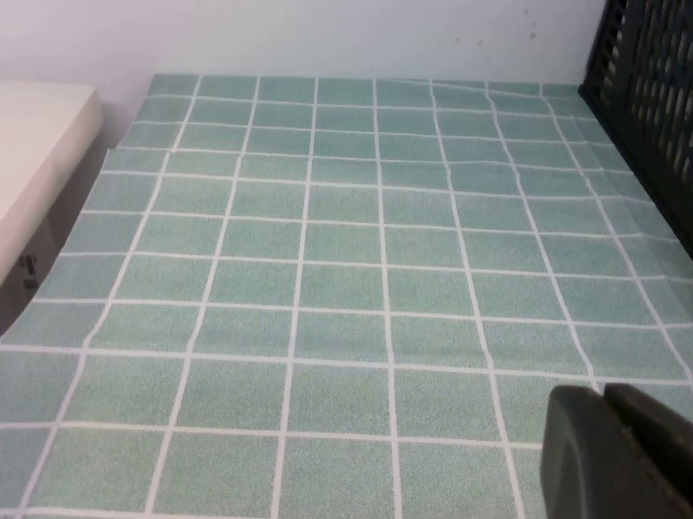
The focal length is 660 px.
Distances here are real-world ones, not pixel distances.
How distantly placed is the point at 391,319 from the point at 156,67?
0.348 m

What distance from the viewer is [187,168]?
0.463m

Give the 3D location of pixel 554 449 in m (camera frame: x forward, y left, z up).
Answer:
(0.109, -0.034, -0.030)

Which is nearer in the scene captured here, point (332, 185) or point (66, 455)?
point (66, 455)

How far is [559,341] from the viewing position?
13.83 inches

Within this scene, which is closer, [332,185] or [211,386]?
[211,386]

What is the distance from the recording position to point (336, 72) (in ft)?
1.930

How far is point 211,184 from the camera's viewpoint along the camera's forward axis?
45.0cm

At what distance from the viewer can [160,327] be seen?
13.58 inches

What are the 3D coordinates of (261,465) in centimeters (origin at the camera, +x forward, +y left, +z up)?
(28.7, 3.8, -8.7)

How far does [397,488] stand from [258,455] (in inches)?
2.45

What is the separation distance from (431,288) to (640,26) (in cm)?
28.0

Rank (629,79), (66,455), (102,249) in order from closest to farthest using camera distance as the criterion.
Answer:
(66,455) < (102,249) < (629,79)

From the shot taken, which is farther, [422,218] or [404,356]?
[422,218]

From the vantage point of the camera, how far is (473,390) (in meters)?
0.323

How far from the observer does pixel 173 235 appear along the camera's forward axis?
0.404 meters

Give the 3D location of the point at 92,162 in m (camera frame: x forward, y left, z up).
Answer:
(0.579, 0.223, 0.090)

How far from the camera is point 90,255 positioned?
1.261 ft

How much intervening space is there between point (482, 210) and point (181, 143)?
22.4cm

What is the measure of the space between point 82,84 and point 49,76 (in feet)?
0.142

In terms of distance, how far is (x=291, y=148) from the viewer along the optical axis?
1.618ft

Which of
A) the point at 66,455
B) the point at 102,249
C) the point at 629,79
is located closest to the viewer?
the point at 66,455

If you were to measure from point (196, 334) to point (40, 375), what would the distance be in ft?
0.244
